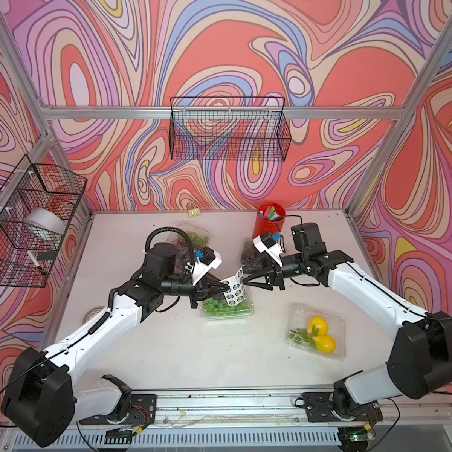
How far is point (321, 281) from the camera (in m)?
0.63
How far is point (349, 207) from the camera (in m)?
1.24
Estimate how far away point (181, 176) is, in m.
1.12
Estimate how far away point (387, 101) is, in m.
0.91
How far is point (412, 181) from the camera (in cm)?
88.1
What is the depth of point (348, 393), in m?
0.65
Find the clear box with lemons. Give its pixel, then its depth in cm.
(306, 330), 85.1 cm
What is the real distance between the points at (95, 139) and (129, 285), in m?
0.65
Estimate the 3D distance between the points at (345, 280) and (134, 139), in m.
0.83
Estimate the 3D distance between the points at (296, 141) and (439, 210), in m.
0.50
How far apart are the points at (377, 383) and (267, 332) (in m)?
0.37
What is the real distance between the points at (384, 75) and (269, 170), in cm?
45.6
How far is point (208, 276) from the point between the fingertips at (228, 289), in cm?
7.1
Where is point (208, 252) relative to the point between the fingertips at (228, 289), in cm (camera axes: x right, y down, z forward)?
-5.2, -9.9, -9.0
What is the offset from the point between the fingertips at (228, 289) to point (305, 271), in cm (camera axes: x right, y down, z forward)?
18.2, -5.3, -4.8
